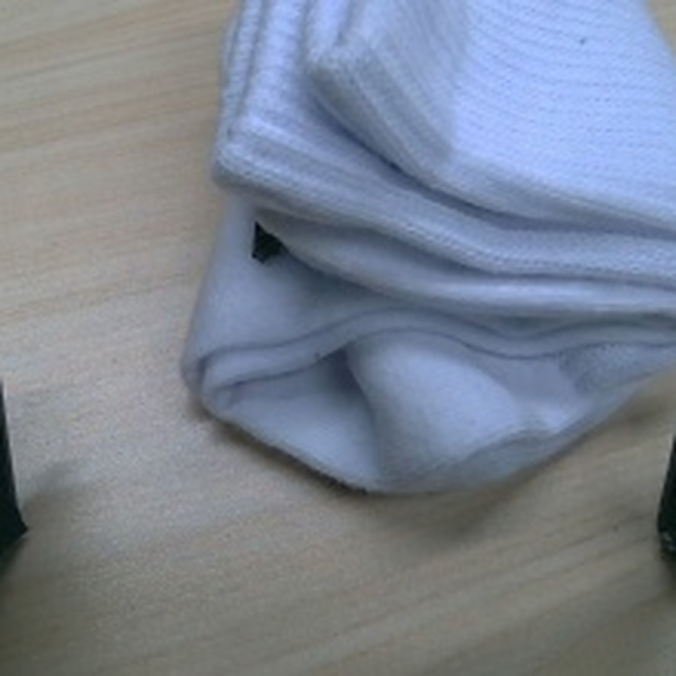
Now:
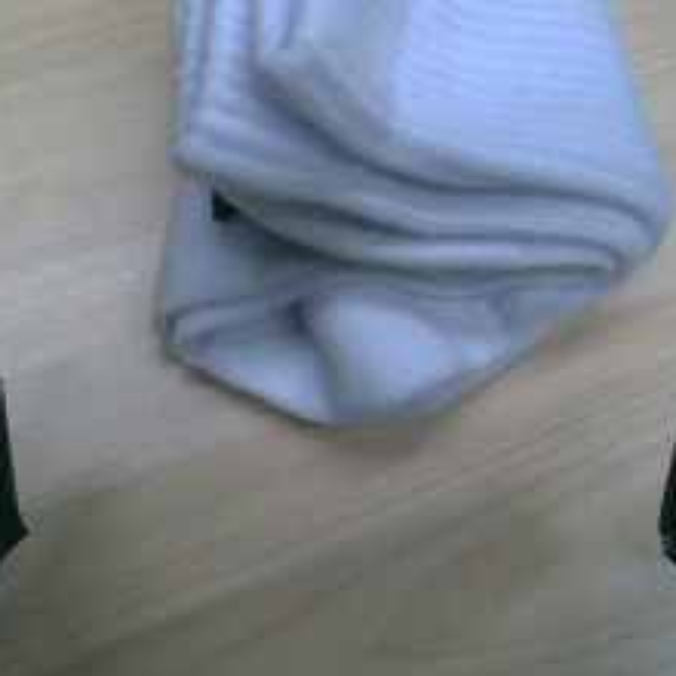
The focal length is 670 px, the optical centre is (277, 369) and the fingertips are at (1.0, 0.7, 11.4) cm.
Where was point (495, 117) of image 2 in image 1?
[564, 151]
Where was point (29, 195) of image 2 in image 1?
[66, 243]
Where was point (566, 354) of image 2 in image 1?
[654, 427]
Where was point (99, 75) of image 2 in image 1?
[148, 135]
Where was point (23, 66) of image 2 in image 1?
[73, 125]
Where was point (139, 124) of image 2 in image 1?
[185, 180]
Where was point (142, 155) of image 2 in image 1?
[186, 208]
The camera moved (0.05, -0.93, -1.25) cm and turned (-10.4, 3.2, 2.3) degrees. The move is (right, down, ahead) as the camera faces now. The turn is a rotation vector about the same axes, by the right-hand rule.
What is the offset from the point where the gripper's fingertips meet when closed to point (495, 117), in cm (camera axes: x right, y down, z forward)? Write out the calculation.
In image 1: (564, 151)
Lens distortion: small
Without the rotation = (564, 151) rotated by (10.4, -3.2, -2.3) degrees = (530, 2)
Shift in y = 2 - 117 = -115 px
Pixels from centre = 2 - 369 = -367 px
Depth = (focal length × move down - pixels from centre × move ahead) / shift = (670 × (-0.93) - (-367) × (-1.25)) / (-115) = (-623.1 - 458.75) / (-115) = -1081.85 / (-115) = 9.4 cm
Right of the camera = (x - centre x) × depth / focal length = (495 - 277) × 9.4 / 670 = 3.1 cm
Down from the camera = (y - centre y) × depth / focal length = (117 - 369) × 9.4 / 670 = -3.5 cm
From the fingertips = (right, down, depth) - fingertips = (3.1, -3.5, 9.4) - (1.0, 0.7, 11.4) = (2.1, -4.2, -2.0) cm
Between the fingers? no
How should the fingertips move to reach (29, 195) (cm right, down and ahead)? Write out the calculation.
In image 1: (66, 243)
Lens distortion: small
Without the rotation = (66, 243) rotated by (10.4, -3.2, -2.3) degrees = (4, 117)
Shift in y = 117 - 195 = -78 px
Pixels from centre = 117 - 369 = -252 px
Depth = (focal length × move down - pixels from centre × move ahead) / shift = (670 × (-0.93) - (-252) × (-1.25)) / (-78) = (-623.1 - 315) / (-78) = -938.1 / (-78) = 12.0 cm
Right of the camera = (x - centre x) × depth / focal length = (29 - 277) × 12.0 / 670 = -4.4 cm
Down from the camera = (y - centre y) × depth / focal length = (195 - 369) × 12.0 / 670 = -3.1 cm
From the fingertips = (right, down, depth) - fingertips = (-4.4, -3.1, 12.0) - (1.0, 0.7, 11.4) = (-5.4, -3.8, 0.6) cm
Between the fingers? no
